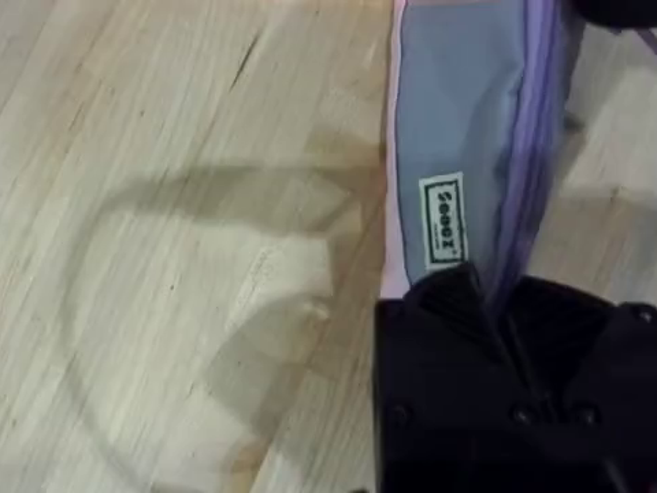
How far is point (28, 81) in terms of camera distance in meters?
0.257

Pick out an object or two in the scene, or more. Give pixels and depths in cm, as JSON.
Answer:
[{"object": "small white label", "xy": [441, 221], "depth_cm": 19.4}]

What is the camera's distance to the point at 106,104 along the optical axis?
25.8cm

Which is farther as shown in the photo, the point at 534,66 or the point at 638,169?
the point at 638,169

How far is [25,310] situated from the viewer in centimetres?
25.2

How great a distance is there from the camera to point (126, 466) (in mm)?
250

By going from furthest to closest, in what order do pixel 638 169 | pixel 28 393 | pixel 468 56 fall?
pixel 638 169 → pixel 28 393 → pixel 468 56

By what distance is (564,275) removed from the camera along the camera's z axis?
26.7 centimetres

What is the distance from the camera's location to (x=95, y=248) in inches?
10.02

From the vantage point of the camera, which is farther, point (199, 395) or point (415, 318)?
point (199, 395)

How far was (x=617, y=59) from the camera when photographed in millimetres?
274

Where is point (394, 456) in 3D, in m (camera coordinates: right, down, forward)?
(0.015, 0.046, 0.108)

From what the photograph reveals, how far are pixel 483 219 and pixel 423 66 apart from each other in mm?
71

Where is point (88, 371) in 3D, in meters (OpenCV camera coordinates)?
(-0.116, 0.061, 0.251)

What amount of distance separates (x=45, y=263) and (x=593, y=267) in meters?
0.284

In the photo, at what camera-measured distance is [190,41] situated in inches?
10.32

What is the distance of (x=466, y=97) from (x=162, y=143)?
0.153 meters

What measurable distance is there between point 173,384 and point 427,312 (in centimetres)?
15.2
